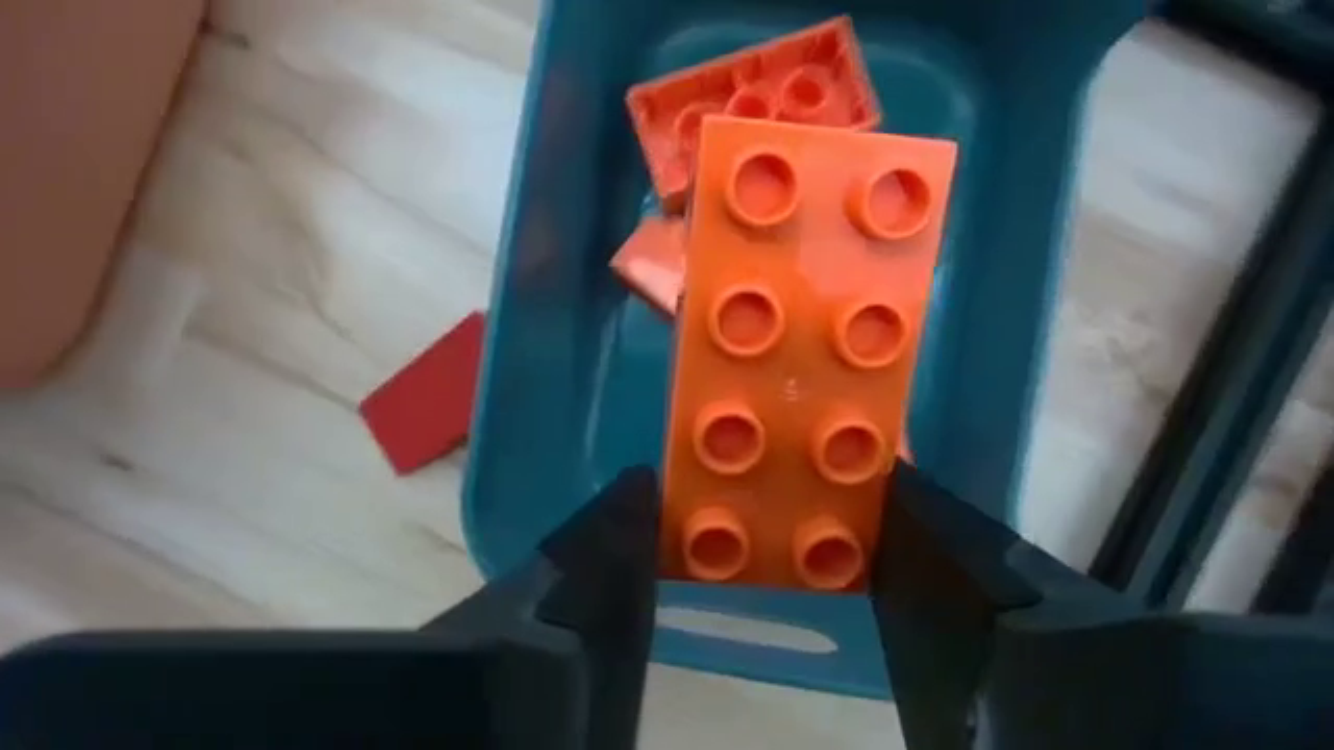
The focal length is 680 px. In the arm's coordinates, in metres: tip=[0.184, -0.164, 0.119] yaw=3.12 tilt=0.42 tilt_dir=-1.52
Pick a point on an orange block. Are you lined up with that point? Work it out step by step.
Orange block: pixel (803, 332)
Going straight down, the gripper lands at: (738, 495)
Gap right in the picture: about 0.008 m
Gap up in the picture: about 0.023 m
Picture right, in the arm's axes = (cos(yaw), sin(yaw)) = (cos(3.12), sin(3.12)) = (-1.000, 0.022)
Picture up, in the arm's axes = (-sin(yaw), cos(yaw)) = (-0.022, -1.000)
Move = gap right * picture right + gap up * picture up = 0.008 * (-1.000, 0.022) + 0.023 * (-0.022, -1.000) = (-0.009, -0.023) m
Goal = tip + move = (0.184, -0.164) + (-0.009, -0.023) = (0.175, -0.187) m
Distance to move = sqrt((-0.009)^2 + (-0.023)^2) = 0.025 m
Lined up (within 0.02 m)? 0.025 >= 0.02, so no
